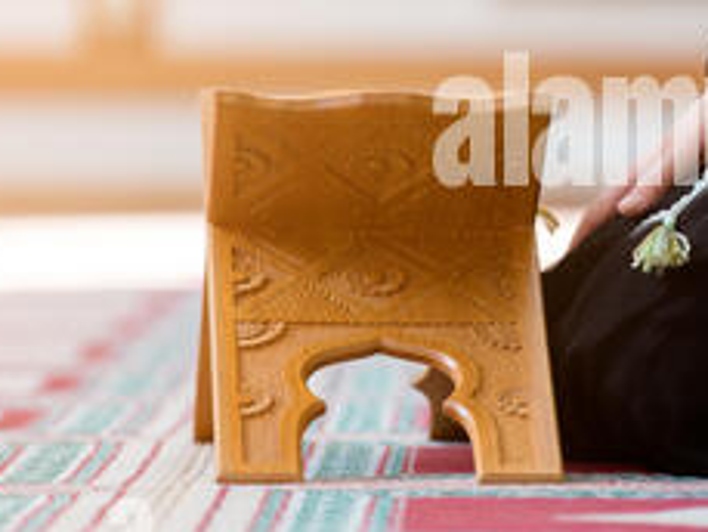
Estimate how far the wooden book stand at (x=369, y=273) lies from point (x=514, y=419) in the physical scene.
roughly 0.11 meters
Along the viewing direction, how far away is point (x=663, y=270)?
roughly 1.62 meters
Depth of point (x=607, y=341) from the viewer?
roughly 1.65 meters
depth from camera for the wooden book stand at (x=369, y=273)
roughly 1.63 meters
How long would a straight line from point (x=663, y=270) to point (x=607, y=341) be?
roughly 0.06 meters
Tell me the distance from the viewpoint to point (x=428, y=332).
roughly 1.62 meters
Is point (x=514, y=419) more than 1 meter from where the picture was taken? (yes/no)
yes
